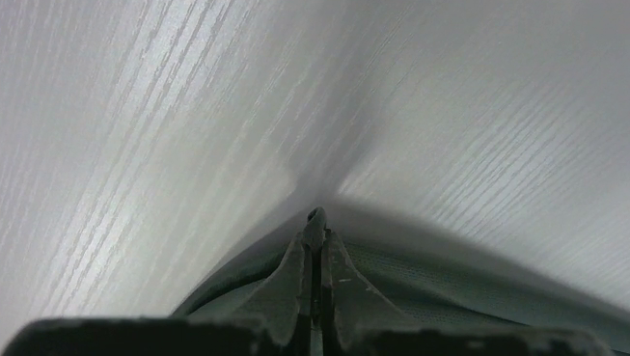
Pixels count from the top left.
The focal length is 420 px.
Q: Camera distance of the spot at pixel (18, 309), in centimeters? No need to be exact.
A: 20 cm.
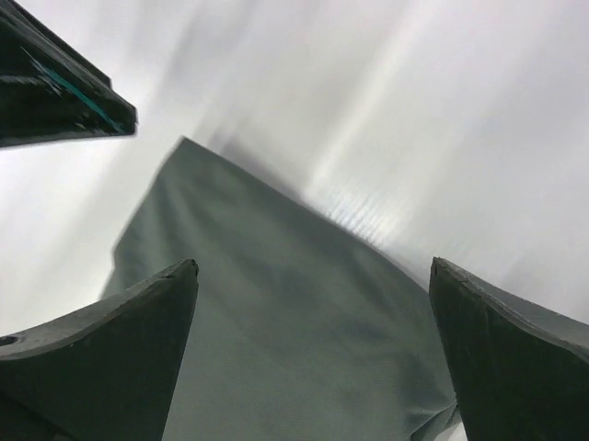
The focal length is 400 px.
Q: Camera distance of the spot at pixel (63, 109), in centimeters? No need to be exact.
A: 17 cm.
